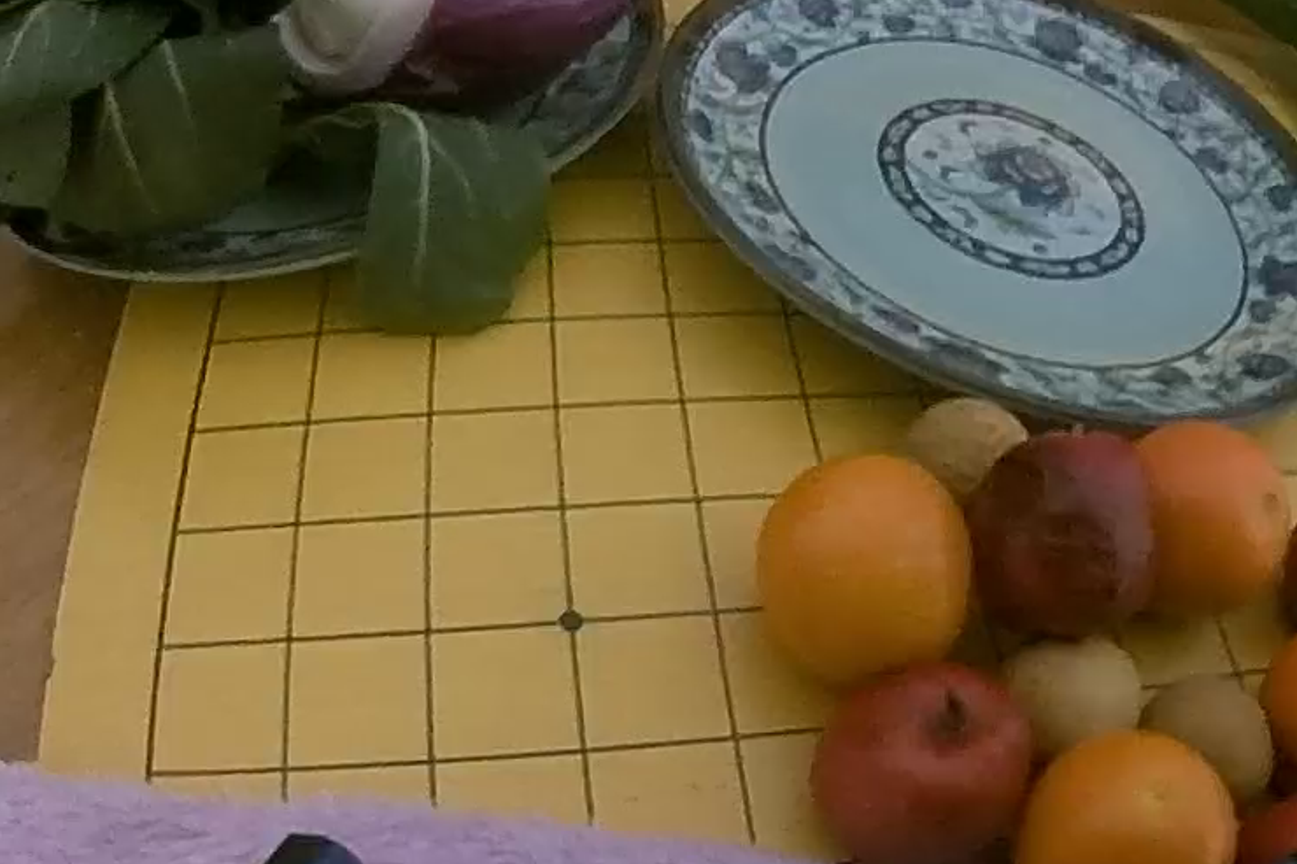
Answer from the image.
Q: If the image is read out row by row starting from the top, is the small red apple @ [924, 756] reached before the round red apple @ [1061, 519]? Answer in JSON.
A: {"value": "no"}
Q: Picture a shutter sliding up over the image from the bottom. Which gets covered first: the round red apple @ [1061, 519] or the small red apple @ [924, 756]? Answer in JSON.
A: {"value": "the small red apple"}
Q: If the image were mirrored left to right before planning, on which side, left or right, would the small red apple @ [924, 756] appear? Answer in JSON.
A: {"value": "left"}
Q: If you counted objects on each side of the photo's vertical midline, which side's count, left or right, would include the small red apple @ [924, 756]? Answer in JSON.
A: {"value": "right"}
